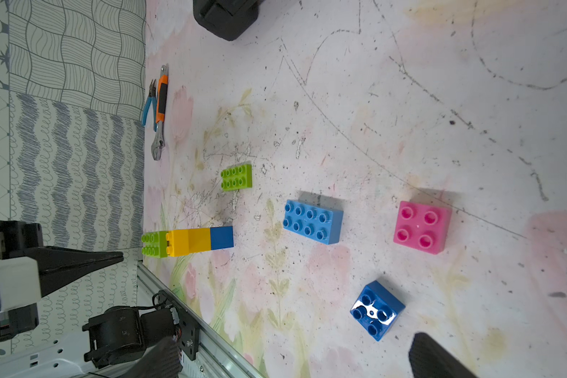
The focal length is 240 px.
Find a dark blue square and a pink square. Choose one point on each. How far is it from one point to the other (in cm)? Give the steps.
Dark blue square: at (378, 310), depth ≈ 20.0 cm
Pink square: at (421, 227), depth ≈ 17.9 cm
Gap across the image ≈ 7.0 cm
Depth gap = 20.0 - 17.9 = 2.1 cm
Straight-line distance = √(gap across the image² + depth gap²) = √(7.0² + 2.1²) = 7.3 cm
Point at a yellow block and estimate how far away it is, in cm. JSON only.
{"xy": [189, 242], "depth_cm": 31.8}
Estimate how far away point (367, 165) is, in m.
0.228
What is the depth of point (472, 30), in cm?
17.2
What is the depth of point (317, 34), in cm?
26.5
